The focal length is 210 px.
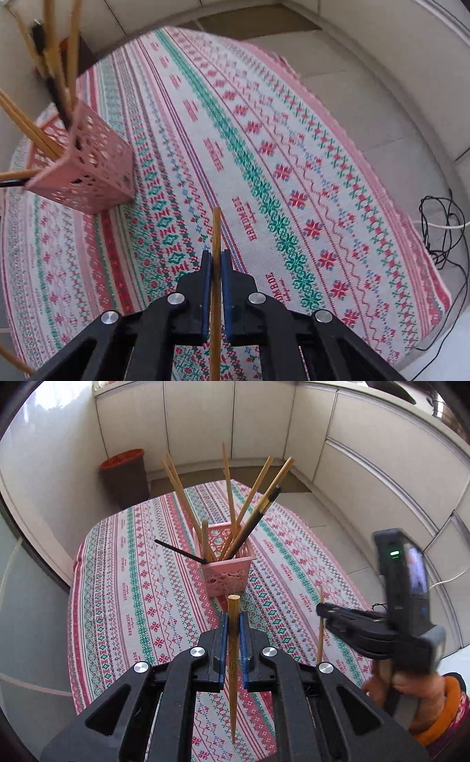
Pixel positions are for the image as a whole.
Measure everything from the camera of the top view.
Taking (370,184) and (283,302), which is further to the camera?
(370,184)

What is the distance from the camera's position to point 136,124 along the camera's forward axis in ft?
0.786

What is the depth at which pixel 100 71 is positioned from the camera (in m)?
0.306

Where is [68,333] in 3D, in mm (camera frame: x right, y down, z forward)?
(-195, 169, 150)

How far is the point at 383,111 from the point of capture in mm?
500

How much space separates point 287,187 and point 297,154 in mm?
35

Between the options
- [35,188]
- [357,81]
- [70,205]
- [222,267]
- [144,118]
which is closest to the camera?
[222,267]

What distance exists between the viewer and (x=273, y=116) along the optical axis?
211mm

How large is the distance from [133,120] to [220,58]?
152 millimetres

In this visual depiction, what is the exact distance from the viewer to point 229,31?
0.746 metres

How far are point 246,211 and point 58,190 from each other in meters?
0.173

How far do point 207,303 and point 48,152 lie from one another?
20.6 cm

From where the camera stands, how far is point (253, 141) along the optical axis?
0.666 ft

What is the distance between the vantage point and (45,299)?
0.554 feet

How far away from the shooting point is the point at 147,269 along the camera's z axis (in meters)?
0.172

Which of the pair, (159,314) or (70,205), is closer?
(159,314)

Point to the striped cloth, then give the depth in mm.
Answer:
[290, 185], 182 mm

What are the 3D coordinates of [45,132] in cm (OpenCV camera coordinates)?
(-18.7, -6.4, 14.5)
